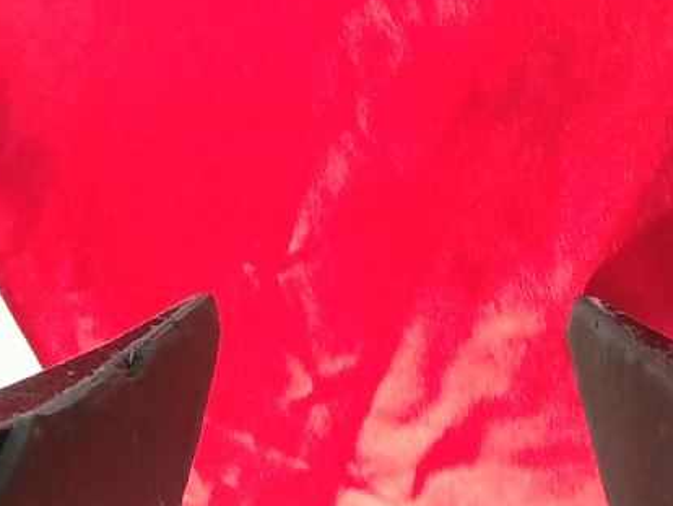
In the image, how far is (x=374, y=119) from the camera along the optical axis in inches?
6.60

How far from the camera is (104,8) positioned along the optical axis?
0.223m

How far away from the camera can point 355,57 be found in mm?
167

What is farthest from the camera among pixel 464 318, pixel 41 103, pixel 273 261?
pixel 41 103

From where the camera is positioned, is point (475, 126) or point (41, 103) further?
point (41, 103)

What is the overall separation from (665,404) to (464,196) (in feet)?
0.247

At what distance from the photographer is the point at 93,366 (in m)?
0.104

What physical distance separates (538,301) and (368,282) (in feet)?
0.164

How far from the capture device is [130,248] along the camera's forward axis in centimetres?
24.2

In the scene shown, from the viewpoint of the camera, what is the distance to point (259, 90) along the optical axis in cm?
18.9

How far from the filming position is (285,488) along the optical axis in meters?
0.221

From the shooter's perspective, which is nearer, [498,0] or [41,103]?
[498,0]

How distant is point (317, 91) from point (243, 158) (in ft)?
0.119

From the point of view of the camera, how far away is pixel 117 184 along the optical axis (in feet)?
0.785

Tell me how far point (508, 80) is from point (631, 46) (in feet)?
0.092

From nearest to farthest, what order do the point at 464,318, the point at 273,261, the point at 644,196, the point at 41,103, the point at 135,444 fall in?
the point at 135,444, the point at 644,196, the point at 464,318, the point at 273,261, the point at 41,103

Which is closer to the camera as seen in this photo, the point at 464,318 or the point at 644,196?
the point at 644,196

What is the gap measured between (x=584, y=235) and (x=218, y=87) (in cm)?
12.0

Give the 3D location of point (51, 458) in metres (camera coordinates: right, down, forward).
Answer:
(-0.036, 0.026, 0.084)

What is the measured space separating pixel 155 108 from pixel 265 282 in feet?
0.233

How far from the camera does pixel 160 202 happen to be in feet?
0.747

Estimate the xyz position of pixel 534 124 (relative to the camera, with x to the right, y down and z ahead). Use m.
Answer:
(0.045, -0.030, 0.142)

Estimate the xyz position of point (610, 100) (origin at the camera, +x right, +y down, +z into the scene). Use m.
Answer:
(0.059, -0.033, 0.131)
